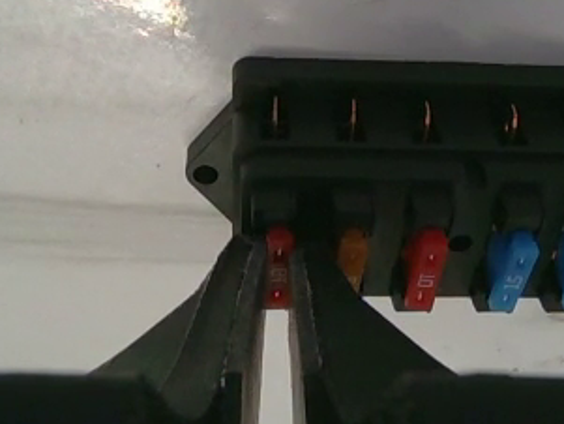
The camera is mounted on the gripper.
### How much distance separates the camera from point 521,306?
20.6 cm

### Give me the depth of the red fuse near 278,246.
13.5 cm

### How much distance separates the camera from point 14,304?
20.2 cm

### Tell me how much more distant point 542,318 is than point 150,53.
6.2 cm

